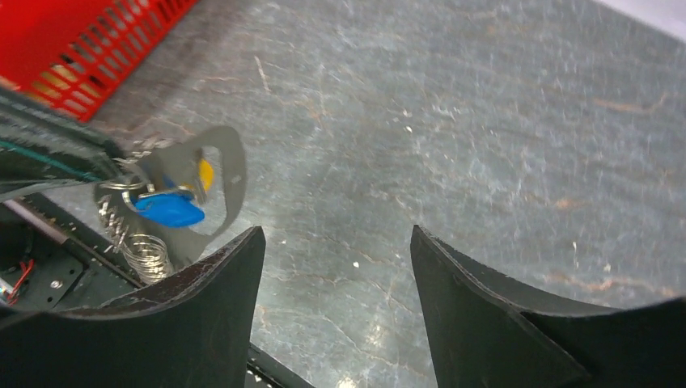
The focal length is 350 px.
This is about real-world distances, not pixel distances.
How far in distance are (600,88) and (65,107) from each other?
74.5 cm

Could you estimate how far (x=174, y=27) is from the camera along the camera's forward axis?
539mm

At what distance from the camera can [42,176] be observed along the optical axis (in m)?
0.126

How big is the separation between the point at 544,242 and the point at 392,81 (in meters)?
0.306

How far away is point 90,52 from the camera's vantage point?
1.419 feet

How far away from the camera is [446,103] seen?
0.504 m

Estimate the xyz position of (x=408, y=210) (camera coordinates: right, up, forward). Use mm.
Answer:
(90, -21, 467)

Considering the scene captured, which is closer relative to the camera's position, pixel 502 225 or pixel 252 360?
pixel 252 360

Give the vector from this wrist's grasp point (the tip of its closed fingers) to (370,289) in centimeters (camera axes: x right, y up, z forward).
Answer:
(3.8, -10.3, 29.3)

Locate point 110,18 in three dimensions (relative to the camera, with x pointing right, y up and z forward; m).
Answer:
(-0.289, 0.221, 0.432)

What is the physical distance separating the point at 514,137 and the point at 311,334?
1.257 ft

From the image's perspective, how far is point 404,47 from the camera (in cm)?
52.8

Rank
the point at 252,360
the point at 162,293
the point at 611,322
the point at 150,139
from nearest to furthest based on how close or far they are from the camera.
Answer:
1. the point at 611,322
2. the point at 162,293
3. the point at 252,360
4. the point at 150,139

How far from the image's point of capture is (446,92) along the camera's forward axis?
509 millimetres

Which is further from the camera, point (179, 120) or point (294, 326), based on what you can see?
point (179, 120)

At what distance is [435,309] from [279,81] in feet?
1.535

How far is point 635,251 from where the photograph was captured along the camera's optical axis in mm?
451

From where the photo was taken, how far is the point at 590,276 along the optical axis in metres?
0.444

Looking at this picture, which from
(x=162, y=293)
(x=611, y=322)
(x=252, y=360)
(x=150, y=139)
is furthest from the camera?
(x=150, y=139)

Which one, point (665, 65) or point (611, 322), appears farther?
point (665, 65)

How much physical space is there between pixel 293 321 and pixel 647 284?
1.487 ft

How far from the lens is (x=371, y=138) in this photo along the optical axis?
49.2 cm

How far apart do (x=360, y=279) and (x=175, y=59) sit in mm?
426

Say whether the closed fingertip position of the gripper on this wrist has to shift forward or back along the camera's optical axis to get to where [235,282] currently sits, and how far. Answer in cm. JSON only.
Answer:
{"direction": "back", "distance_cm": 4.2}

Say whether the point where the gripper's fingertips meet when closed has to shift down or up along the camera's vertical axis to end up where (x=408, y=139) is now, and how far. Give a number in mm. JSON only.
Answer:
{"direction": "up", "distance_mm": 96}

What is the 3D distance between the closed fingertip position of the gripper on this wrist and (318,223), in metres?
0.316

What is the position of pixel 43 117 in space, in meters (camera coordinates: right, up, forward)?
(-0.100, 0.026, 0.116)
